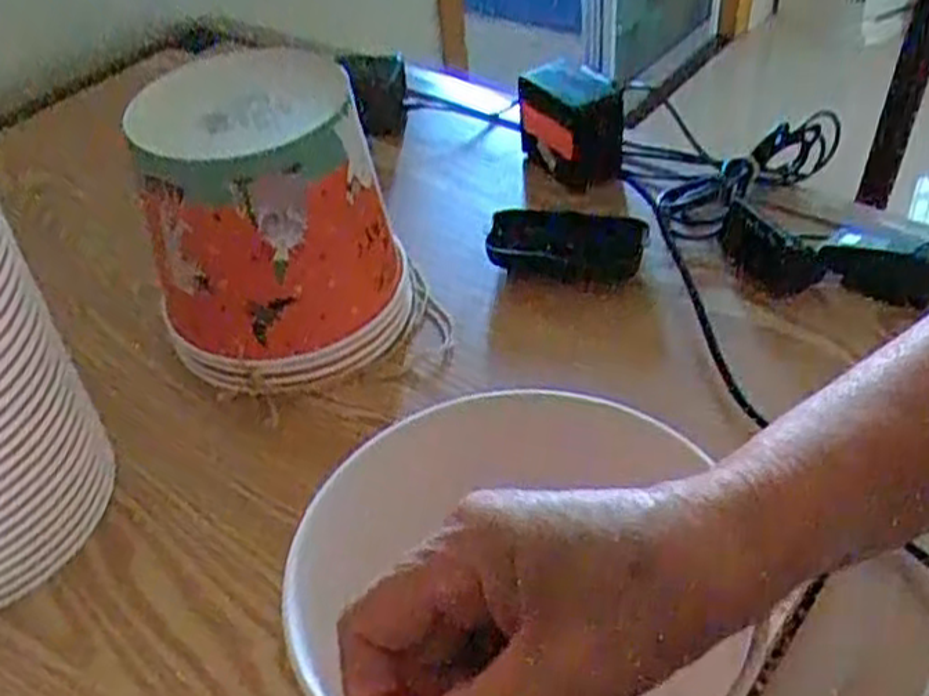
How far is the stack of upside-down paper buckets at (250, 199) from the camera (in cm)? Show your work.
Edge pixels: (229, 50), (302, 386)
Physical size: about 20.9 cm
Size in pixels = sqrt((302 - 229)^2 + (386 - 50)^2) = 344 px
Focal length: about 940 px
Depth = focal length * physical size / size in pixels = 940 * 20.9 / 344 = 57.1 cm
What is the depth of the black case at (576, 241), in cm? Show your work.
Edge pixels: (486, 237), (642, 253)
Physical size: about 10.5 cm
Size in pixels = sqrt((642 - 486)^2 + (253 - 237)^2) = 157 px
Depth = focal length * physical size / size in pixels = 940 * 10.5 / 157 = 62.9 cm
